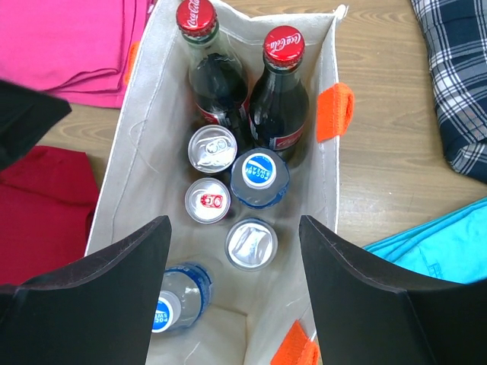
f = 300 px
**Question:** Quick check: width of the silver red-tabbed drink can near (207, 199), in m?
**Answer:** My estimate is 0.052m.

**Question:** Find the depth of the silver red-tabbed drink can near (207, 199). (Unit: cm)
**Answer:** Depth: 33.6cm.

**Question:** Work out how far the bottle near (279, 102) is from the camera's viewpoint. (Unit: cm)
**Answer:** 25.1cm or so.

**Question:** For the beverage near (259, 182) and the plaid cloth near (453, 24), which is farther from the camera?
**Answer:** Probably the plaid cloth.

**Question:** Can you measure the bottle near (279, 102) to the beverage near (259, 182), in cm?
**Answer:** Just about 7.0cm.

